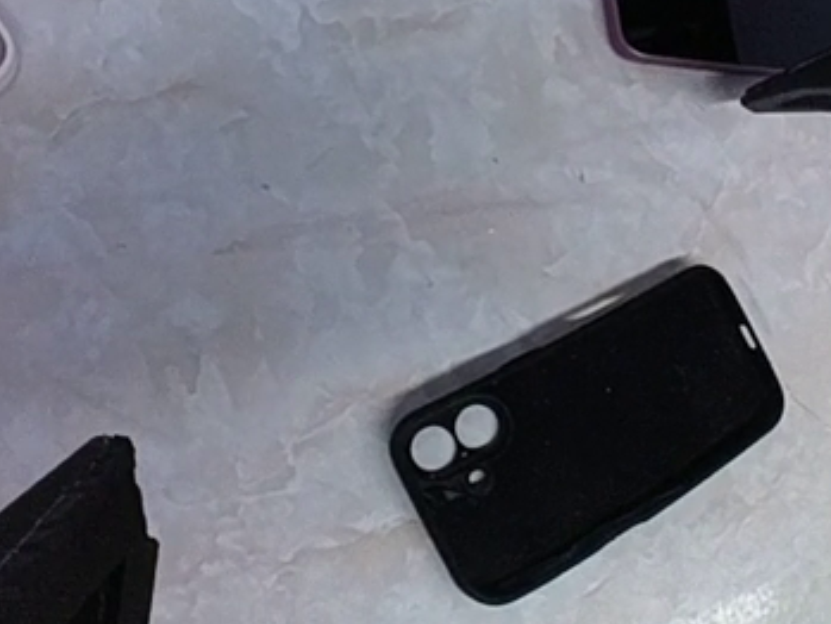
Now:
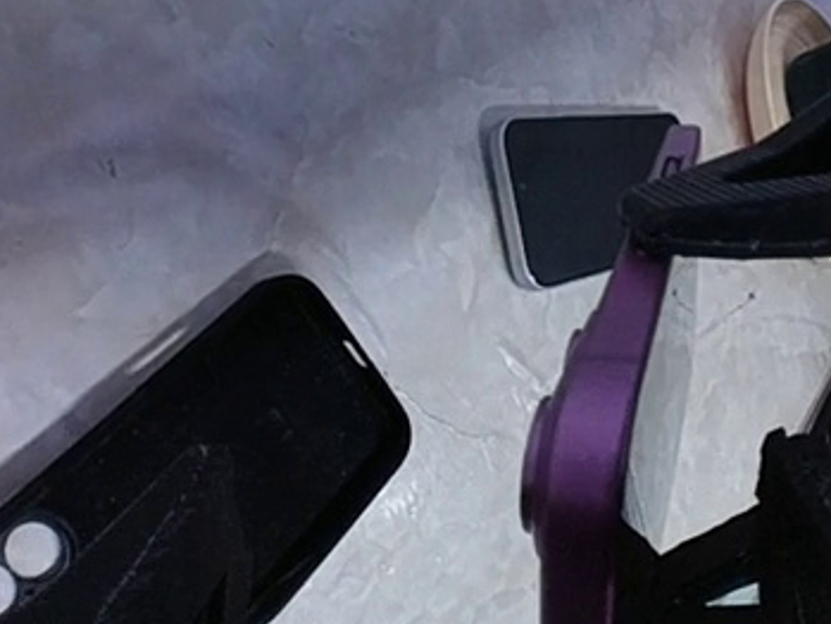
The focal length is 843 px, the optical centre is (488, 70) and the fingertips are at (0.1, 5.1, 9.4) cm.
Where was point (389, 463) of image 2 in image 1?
[760, 428]
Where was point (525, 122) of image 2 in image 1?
out of view
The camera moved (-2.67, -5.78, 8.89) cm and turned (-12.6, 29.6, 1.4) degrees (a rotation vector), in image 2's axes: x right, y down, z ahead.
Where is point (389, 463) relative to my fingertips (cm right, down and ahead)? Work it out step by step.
Same point in image 1: (760, 428)
Lens distortion: significant, but it mostly cancels in the depth
With the camera's turn undone = (760, 428) rotated by (12.6, -29.6, -1.4) degrees = (314, 214)
Disparity in y = 214 − 463 = -249 px
Pixels from centre = 214 − 70 = 144 px
Depth = (focal length × move down − pixels from centre × move ahead) ÷ disparity = (843 × (-5.78) − 144 × 8.89) ÷ (-249) = (-4872.54 − 1280.16) ÷ (-249) = -6152.7 ÷ (-249) = 24.7 cm
Right of the camera ≈ -3.2 cm
Down from the camera ≈ 12.5 cm
From the fingertips = (right, down, depth) − fingertips = (-3.2, 12.5, 24.7) − (0.1, 5.1, 9.4) = (-3.3, 7.4, 15.3) cm
Would closing now pinch that exact spot? no
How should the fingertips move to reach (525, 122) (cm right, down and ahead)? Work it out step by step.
Same point in image 1: out of view, so can't triangulate
Depth by eye ≈ 34.5 cm
Right of the camera = (x − centre x) × depth ÷ focal length = (525 − 488) × 34.5 ÷ 843 = 1.5 cm
Down from the camera = (y − centre y) × depth ÷ focal length = (122 − 70) × 34.5 ÷ 843 = 2.1 cm
From the fingertips = (right, down, depth) − fingertips = (1.5, 2.1, 34.5) − (0.1, 5.1, 9.4) = (1.4, -3.0, 25.1) cm
Would closing now pinch that exact spot? no
